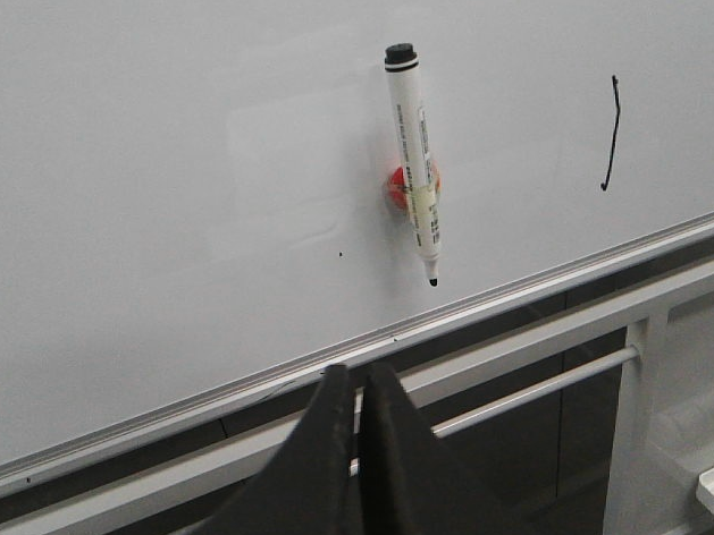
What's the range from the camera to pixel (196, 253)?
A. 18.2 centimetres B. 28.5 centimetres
B
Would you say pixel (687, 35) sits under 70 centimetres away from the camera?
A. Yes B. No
A
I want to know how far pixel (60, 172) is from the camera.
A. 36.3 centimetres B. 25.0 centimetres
B
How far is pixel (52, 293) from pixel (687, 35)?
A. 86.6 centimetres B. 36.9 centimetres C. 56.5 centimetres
B
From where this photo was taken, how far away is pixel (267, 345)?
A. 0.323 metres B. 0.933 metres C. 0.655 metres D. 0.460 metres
A
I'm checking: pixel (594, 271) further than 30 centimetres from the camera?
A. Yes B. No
A
